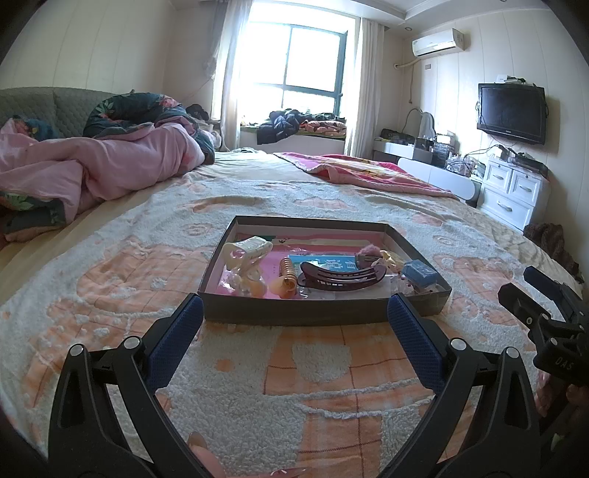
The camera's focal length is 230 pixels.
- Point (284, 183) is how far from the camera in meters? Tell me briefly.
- Looking through the camera, point (284, 183) is about 0.79 m away.
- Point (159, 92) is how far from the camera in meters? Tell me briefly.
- Looking through the camera, point (159, 92) is about 2.06 m away.
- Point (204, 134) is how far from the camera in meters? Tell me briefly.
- Looking through the camera, point (204, 134) is about 1.18 m away.
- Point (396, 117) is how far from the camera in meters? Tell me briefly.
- Looking through the camera, point (396, 117) is about 2.74 m away.
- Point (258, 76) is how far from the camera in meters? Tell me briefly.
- Looking through the camera, point (258, 76) is about 2.76 m away.
